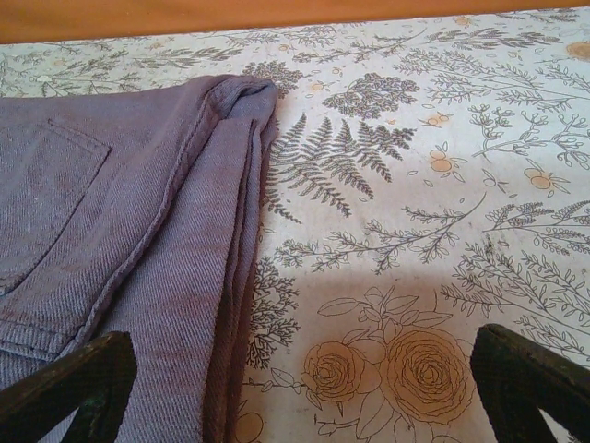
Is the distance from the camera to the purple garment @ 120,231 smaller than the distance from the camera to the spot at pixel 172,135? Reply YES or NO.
YES
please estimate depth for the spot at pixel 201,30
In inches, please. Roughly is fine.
15 inches
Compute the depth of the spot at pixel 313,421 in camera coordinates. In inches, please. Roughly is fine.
6 inches
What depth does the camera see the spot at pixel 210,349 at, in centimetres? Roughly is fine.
14 centimetres
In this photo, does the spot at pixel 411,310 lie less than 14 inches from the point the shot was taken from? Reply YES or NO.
YES
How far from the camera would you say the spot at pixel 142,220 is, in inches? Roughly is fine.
7 inches
